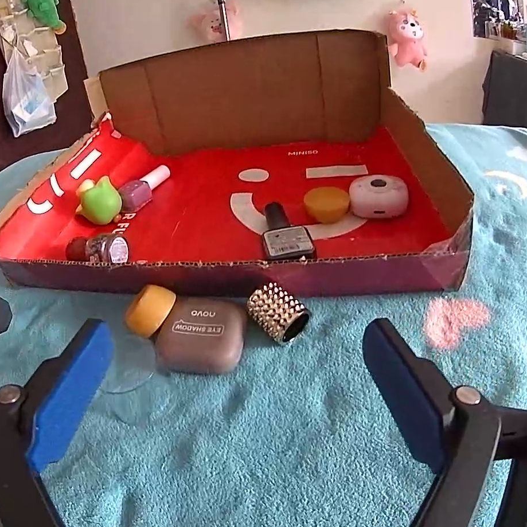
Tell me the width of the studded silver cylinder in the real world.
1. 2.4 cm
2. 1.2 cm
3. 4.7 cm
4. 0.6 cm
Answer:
1
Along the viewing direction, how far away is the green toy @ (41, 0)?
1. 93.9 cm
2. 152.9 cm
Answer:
1
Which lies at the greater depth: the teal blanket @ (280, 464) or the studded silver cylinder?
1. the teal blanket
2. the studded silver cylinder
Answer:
2
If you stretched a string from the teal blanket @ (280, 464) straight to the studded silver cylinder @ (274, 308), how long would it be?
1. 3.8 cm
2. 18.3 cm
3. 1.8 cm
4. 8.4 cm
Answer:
4
